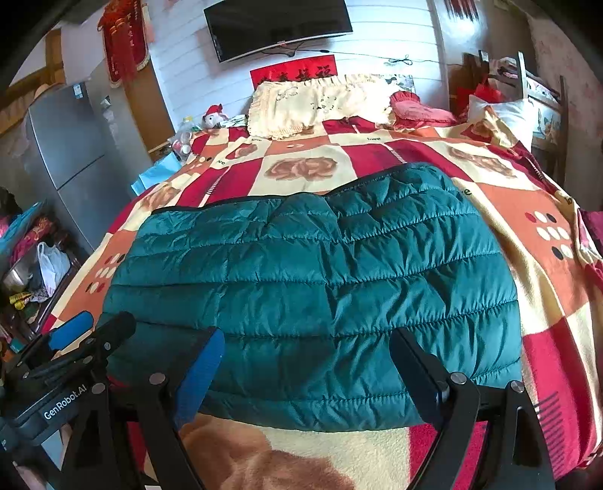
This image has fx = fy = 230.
What's nearer the camera in this picture, point (x=408, y=234) or point (x=441, y=143)?
Answer:
point (x=408, y=234)
Compute the norm of the vector from point (x=225, y=276) to point (x=233, y=299). No need to be exact.
Answer:
2 cm
I want to know how far point (x=225, y=276) is from the camera. No need to be exact.
Answer:
18 cm
does point (x=141, y=258) sit further than 10 cm away from the lens
Answer:
yes
whats closer to the camera point (x=233, y=299) or point (x=356, y=154)
Answer:
point (x=233, y=299)
Distance of point (x=245, y=260) from the lens? No need to be exact.
Answer:
18 cm
